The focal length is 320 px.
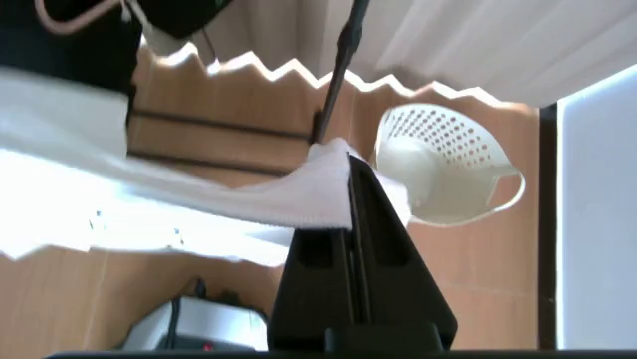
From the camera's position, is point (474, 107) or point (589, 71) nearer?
point (589, 71)

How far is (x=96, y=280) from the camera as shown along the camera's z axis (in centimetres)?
115.2

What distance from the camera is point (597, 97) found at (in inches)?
46.51

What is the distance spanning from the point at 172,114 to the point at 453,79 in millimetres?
1133

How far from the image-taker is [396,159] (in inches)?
52.39

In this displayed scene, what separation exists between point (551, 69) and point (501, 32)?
31.4cm

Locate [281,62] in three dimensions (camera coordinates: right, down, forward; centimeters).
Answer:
(-14.5, -47.7, 133.1)

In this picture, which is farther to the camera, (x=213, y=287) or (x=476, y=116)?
(x=476, y=116)

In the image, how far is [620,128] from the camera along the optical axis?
3.550 feet

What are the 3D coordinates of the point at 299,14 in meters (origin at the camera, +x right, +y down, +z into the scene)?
(-0.058, -0.547, 1.079)

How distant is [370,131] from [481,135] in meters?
0.43

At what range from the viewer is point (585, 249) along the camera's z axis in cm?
114.1

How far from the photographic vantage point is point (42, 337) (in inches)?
43.20

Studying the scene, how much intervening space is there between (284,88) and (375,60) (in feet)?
1.28

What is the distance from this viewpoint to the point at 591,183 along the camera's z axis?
115.6cm

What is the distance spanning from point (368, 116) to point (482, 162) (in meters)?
0.48

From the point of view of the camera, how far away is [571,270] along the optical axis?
1183mm

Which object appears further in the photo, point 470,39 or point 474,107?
point 474,107

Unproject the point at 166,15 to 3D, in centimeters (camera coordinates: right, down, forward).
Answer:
(-27.3, -29.6, 58.6)

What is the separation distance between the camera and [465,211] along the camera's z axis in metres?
1.06

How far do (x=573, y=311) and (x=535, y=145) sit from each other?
0.68m
